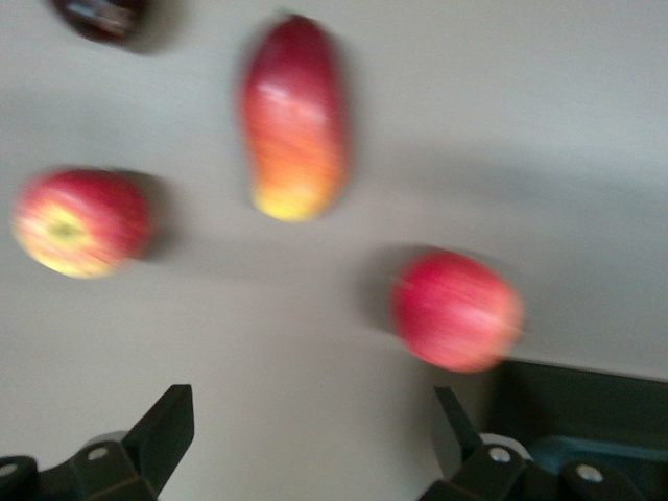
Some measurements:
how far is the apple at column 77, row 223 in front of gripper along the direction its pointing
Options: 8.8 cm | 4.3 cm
8.8 cm
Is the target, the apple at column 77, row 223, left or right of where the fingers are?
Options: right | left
left
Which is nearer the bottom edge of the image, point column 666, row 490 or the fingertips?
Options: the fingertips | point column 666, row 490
point column 666, row 490
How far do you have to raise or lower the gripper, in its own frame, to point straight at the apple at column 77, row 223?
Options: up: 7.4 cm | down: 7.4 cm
up: 7.4 cm
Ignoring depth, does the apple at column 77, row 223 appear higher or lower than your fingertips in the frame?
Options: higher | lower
higher
